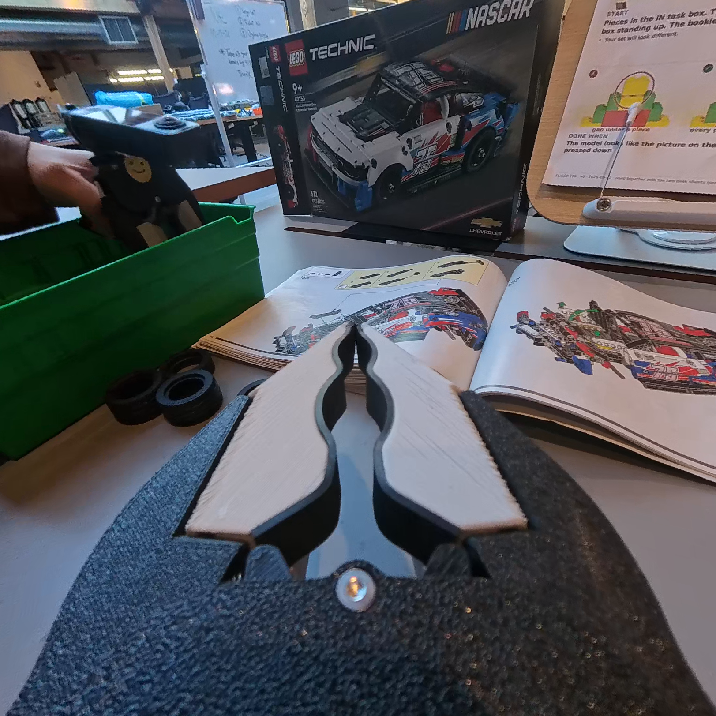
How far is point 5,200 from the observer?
1.054 ft

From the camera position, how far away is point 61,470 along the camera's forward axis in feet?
0.80

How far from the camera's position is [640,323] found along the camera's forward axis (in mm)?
283

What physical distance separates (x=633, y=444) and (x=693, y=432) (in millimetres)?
45

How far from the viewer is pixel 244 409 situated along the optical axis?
0.09 meters

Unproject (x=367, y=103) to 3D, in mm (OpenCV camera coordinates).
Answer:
(13, -364, 514)

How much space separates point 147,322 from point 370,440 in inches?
8.63

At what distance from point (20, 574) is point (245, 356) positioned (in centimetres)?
19.2

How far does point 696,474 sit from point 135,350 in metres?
0.40

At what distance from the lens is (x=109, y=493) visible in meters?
0.23

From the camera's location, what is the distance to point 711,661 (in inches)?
5.25

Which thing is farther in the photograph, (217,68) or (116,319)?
(217,68)

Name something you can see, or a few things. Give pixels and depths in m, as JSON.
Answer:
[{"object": "green bin", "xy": [87, 319], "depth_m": 0.264}, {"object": "table", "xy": [27, 558], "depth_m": 0.195}, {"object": "open instruction booklet", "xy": [554, 351], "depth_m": 0.238}]

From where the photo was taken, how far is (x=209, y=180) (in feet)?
2.43

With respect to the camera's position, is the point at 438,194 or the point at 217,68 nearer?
the point at 438,194

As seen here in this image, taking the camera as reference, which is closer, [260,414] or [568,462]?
[260,414]

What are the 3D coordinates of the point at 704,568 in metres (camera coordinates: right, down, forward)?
(0.155, 0.094, 0.157)

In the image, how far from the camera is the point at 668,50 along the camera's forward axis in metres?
0.32
